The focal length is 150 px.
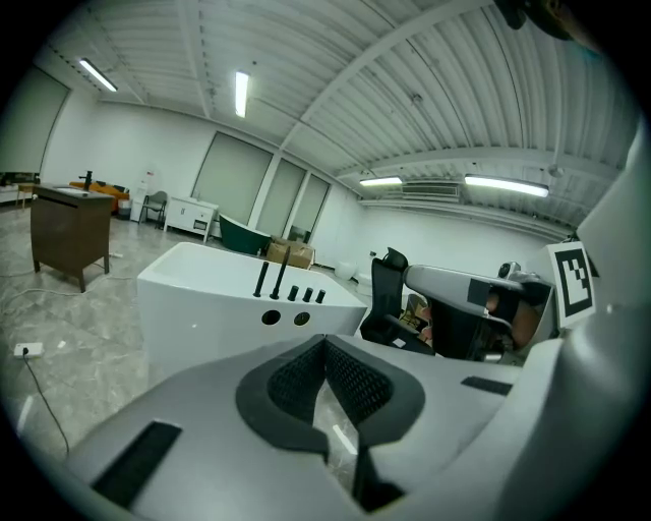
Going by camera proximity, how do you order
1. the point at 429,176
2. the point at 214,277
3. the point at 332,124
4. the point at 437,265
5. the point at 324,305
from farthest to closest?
the point at 437,265, the point at 429,176, the point at 332,124, the point at 324,305, the point at 214,277

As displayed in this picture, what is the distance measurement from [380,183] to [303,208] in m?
2.283

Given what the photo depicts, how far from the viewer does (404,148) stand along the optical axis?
7.059ft

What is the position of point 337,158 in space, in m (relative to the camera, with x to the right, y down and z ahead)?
(0.300, -2.579, 3.437)

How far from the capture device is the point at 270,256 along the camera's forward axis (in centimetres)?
300.4

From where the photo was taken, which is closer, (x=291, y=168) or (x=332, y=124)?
(x=332, y=124)

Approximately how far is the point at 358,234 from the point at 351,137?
3.177 metres

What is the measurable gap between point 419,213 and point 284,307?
409.4cm

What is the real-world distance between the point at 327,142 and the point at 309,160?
3.210 feet

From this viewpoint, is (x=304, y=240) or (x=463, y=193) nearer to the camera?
(x=463, y=193)

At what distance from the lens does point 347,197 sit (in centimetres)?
482.9

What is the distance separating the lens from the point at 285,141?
3005mm

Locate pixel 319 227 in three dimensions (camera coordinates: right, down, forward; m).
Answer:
(-0.166, -1.039, 4.704)

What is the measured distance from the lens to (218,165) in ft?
9.721

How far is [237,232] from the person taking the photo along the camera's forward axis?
3.062m

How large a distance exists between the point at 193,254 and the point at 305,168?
402.4 centimetres

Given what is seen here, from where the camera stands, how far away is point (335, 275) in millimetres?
4800

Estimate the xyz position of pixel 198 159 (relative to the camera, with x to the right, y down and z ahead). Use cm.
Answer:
(-300.5, -242.2, 264.1)

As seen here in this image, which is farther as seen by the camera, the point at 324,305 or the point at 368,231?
the point at 368,231

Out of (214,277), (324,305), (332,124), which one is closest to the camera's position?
(214,277)

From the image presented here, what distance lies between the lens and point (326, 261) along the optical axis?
514.3 centimetres

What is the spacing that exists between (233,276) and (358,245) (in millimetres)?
4597

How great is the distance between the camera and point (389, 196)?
4.107 meters
